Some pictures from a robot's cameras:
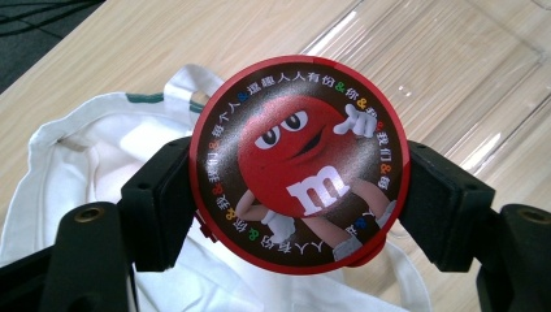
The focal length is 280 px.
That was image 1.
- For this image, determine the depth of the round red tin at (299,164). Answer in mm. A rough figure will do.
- It's about 85 mm away.
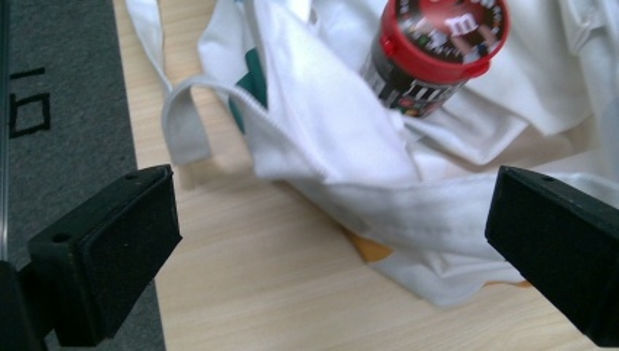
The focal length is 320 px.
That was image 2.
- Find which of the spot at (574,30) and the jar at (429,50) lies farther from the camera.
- It would be the spot at (574,30).
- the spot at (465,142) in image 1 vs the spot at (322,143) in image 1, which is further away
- The spot at (465,142) in image 1, it's more distant.
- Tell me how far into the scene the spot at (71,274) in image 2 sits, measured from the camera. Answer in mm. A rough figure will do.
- Maybe 56 mm.
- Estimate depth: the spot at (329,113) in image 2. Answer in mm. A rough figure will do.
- Looks like 163 mm.
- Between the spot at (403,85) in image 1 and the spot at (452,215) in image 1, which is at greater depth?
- It would be the spot at (403,85) in image 1.
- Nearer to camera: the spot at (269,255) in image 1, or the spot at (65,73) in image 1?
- Looks like the spot at (269,255) in image 1.
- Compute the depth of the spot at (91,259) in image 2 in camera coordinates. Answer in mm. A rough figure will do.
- Somewhere near 58 mm.
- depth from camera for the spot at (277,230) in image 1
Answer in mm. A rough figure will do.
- Approximately 84 mm.
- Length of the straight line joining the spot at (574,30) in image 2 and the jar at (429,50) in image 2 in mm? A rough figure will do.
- ~105 mm
